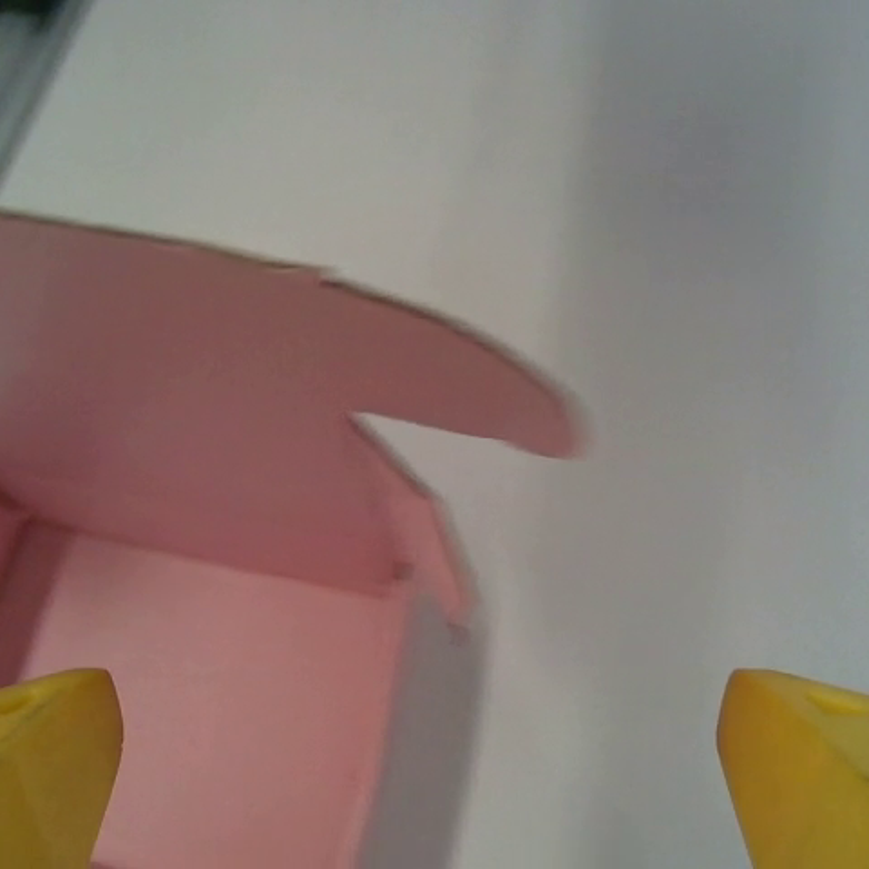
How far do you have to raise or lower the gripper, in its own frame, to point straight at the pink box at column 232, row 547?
Down 57 mm
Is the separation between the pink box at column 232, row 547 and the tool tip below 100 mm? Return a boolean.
False
